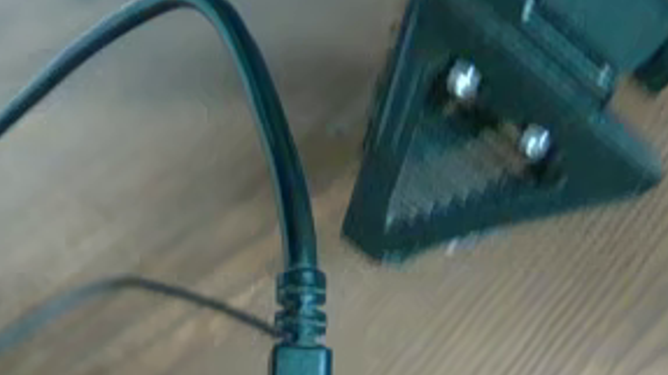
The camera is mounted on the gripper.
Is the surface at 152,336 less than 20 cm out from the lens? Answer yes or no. no
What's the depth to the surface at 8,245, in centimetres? 39.1 cm
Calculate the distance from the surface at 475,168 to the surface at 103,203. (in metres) 0.280 m
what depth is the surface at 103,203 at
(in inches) 16.2 in
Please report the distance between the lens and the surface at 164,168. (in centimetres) 43.1 cm
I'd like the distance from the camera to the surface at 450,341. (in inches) 14.5 in
